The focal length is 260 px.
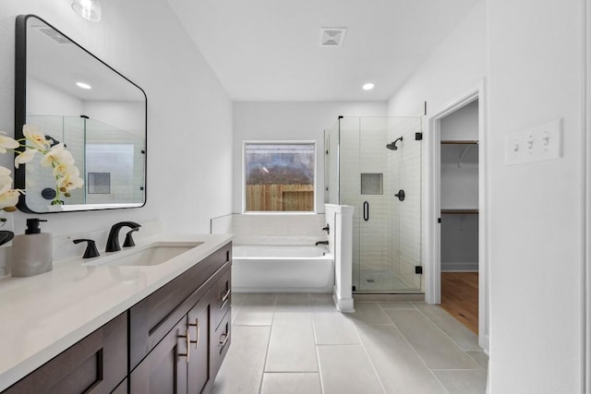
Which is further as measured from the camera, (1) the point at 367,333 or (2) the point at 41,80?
(1) the point at 367,333

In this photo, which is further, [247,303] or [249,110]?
[249,110]

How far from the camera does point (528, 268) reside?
0.99 meters

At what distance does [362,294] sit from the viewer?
9.69 ft

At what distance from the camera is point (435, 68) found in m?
2.64

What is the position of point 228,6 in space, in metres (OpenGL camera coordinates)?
(-0.52, 1.48, -2.05)

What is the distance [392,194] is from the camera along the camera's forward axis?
127 inches

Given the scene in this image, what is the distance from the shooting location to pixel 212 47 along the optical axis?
260 cm

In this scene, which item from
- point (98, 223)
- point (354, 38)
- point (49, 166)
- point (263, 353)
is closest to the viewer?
point (49, 166)

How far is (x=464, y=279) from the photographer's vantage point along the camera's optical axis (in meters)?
3.61

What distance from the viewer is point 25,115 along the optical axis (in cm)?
95

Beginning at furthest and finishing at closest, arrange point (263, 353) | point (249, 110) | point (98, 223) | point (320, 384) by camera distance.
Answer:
point (249, 110) > point (263, 353) > point (320, 384) > point (98, 223)

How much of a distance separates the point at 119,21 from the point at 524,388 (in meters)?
2.59

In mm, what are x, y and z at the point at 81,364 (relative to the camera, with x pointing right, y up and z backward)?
(-464, -365, -571)

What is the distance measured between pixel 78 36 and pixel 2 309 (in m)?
1.21

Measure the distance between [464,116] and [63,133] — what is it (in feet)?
13.7

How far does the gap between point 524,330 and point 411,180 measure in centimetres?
224

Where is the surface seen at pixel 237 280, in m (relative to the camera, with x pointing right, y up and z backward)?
(-0.67, -0.96, -3.04)

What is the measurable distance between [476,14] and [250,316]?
10.4 ft

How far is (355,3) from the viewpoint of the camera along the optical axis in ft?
6.59

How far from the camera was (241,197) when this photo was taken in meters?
4.08

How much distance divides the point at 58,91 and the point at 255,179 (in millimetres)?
3147
